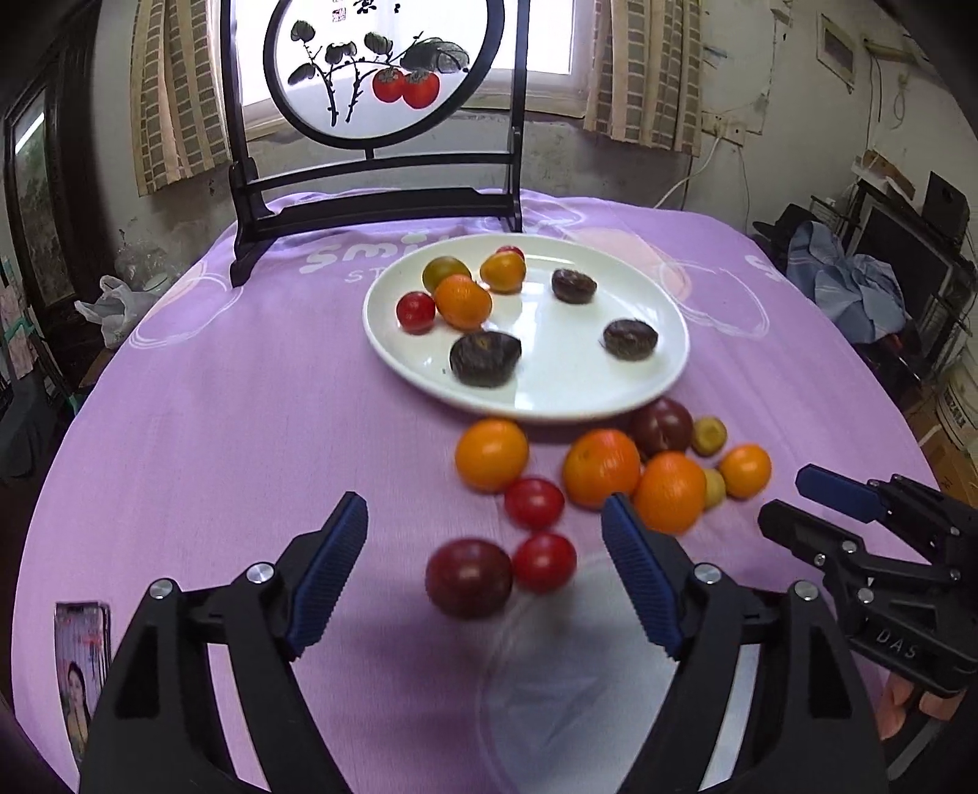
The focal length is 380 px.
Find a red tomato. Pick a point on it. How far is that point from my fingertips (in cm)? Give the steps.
Where the fingertips would meet: pixel (482, 500), depth ≈ 13.1 cm
Red tomato: pixel (416, 312), depth ≈ 27.0 cm
Ahead = object depth - fingertip depth = 27.0 - 13.1 = 13.9 cm
Right of the fingertips ≈ -4.9 cm
Down from the fingertips ≈ -10.2 cm
Total distance = √(ahead² + right² + down²) = √(13.9² + (-4.9)² + (-10.2)²) = 17.9 cm
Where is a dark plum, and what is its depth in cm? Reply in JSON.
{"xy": [468, 578], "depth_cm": 14.2}
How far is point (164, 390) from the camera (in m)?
0.237
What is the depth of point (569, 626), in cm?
15.4
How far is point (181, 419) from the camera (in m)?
0.220
